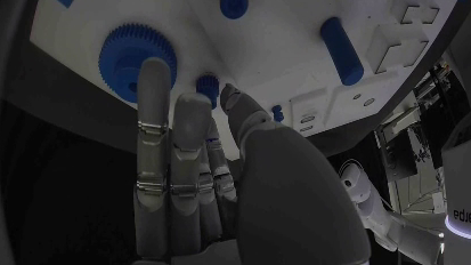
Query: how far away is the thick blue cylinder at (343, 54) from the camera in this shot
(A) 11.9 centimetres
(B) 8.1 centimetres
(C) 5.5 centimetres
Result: B
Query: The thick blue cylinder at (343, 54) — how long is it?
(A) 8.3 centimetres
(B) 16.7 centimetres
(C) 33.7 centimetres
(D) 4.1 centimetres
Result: D
